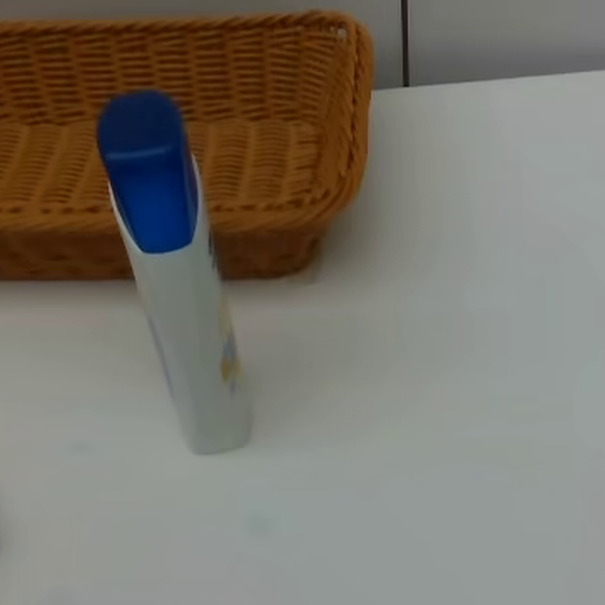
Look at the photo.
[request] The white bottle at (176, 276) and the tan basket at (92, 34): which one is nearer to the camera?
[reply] the white bottle
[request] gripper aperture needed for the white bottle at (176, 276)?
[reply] 3 cm
